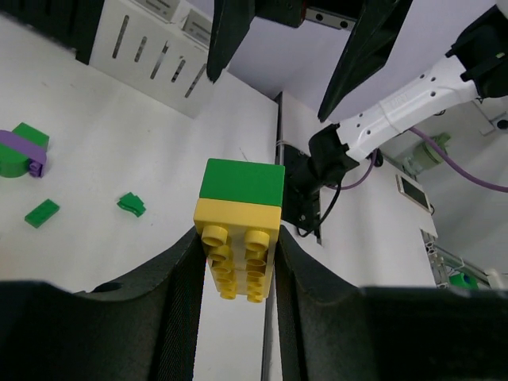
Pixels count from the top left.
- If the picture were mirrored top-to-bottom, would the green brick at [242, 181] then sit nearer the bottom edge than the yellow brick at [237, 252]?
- Yes
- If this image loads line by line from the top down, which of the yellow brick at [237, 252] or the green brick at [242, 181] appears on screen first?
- The green brick
